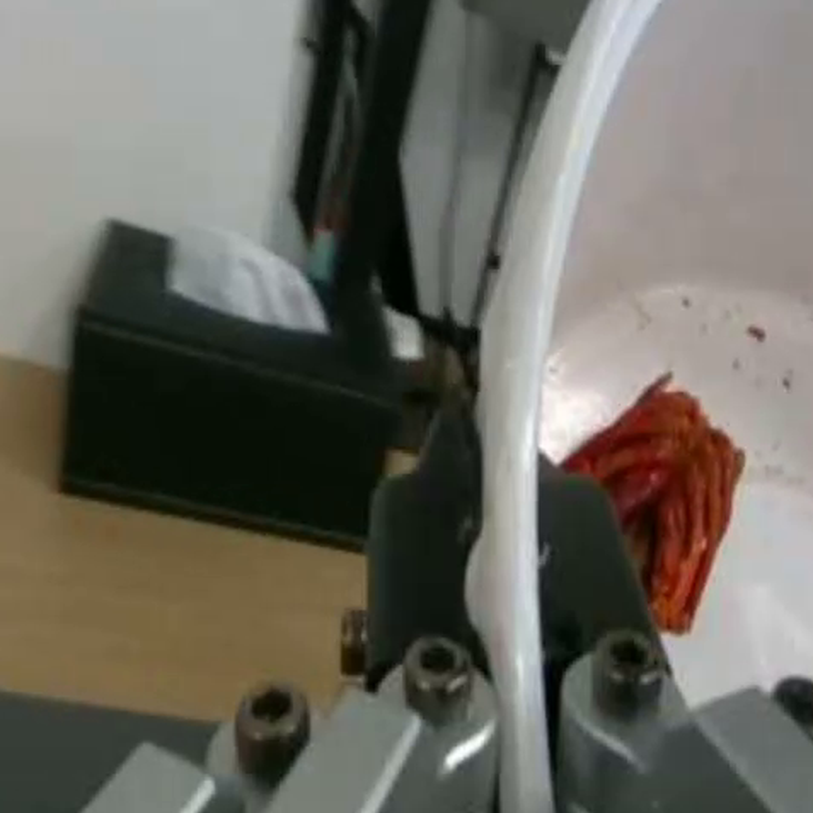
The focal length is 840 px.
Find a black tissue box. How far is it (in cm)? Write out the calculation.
Pixel: (207, 415)
Opposite edges: (72, 353), (397, 417)
Size in the image = sqrt((397 - 72)^2 + (417 - 353)^2) = 331 px
True size: about 19.7 cm
Distance from the camera = focal length * true size / size in the image = 840 * 19.7 / 331 = 50.0 cm
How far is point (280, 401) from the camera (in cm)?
51.6
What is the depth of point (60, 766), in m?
0.388
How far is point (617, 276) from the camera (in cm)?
21.6
